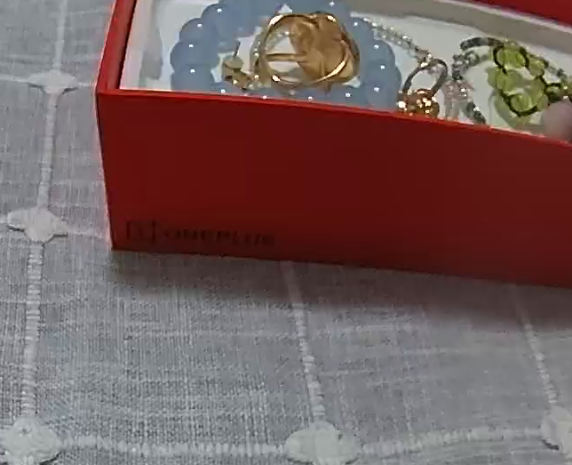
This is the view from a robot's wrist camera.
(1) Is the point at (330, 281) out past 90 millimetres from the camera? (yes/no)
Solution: Yes
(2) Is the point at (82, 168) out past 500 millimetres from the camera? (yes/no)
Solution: No
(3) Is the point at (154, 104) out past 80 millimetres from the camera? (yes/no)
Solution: Yes
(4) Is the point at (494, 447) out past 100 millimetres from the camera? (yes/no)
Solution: Yes
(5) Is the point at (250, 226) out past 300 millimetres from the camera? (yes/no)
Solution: No
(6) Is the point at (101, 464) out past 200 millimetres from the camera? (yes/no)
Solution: No
